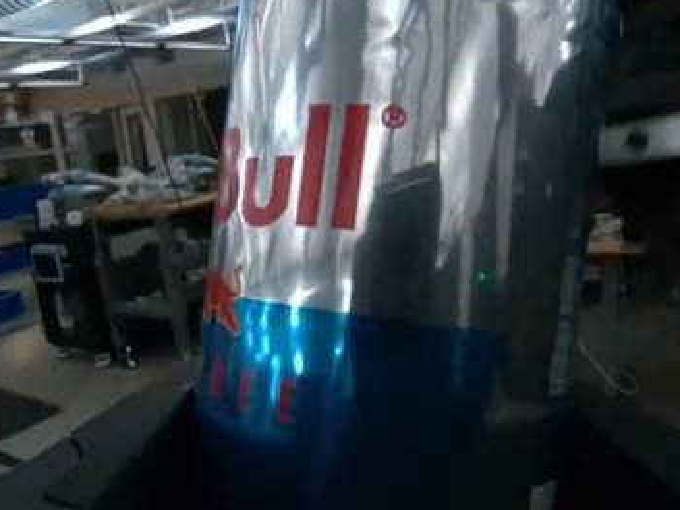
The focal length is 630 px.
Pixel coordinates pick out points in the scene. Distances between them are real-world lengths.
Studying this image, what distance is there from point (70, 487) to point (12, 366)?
4.352 metres

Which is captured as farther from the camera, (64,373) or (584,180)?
(64,373)

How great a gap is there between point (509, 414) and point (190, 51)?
5.653m

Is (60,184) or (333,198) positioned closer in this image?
(333,198)

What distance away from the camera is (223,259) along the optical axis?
0.260 ft

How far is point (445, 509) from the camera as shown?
0.071 m

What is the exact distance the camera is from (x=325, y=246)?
0.234ft

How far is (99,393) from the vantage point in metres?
3.307

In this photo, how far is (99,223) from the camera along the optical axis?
3.603m

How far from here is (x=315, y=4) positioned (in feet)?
0.242

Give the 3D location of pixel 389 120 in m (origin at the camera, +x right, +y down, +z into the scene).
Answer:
(0.005, -0.015, 0.070)

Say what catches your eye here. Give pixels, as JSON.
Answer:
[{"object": "blue band", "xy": [315, 439]}]

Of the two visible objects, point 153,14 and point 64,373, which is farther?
point 153,14

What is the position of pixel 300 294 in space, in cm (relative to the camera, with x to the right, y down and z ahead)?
(-0.5, 0.5, 7.2)

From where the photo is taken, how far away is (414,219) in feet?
0.228

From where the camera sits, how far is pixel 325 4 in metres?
0.073

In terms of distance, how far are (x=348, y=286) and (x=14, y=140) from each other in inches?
220.33
